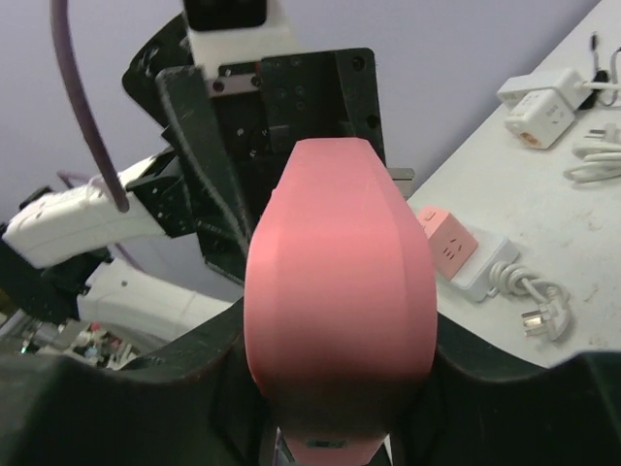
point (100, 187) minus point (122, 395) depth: 0.348 metres
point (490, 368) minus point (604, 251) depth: -0.316 metres
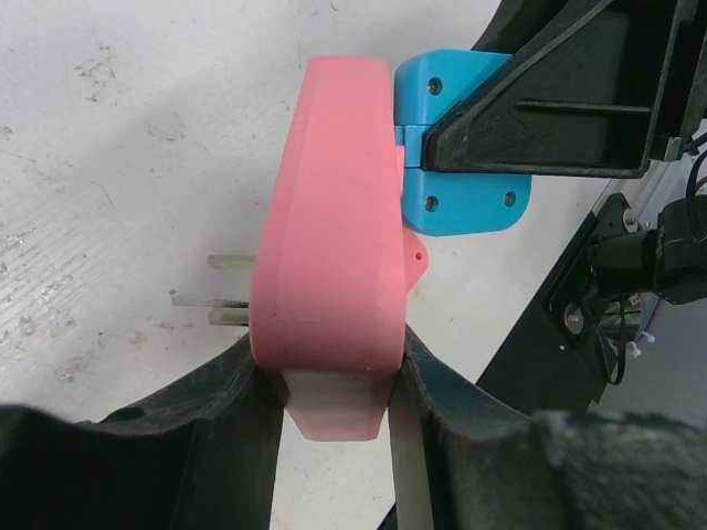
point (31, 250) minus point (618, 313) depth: -0.265 metres
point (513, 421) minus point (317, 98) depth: -0.074 metres
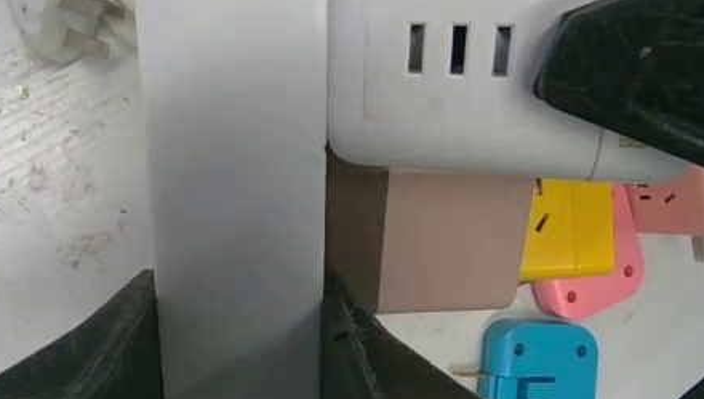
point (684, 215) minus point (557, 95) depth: 0.228 metres
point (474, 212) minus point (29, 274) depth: -0.104 metres
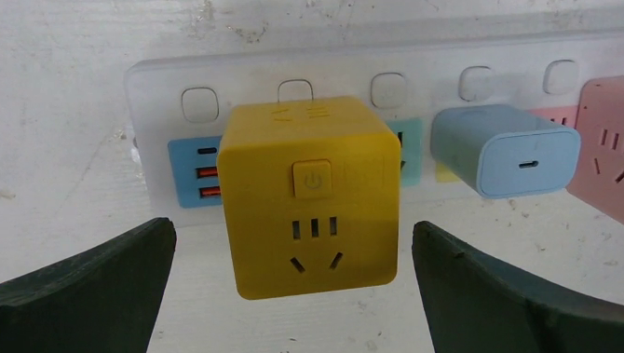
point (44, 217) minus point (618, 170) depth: 0.040 metres
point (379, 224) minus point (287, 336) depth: -0.130 metres
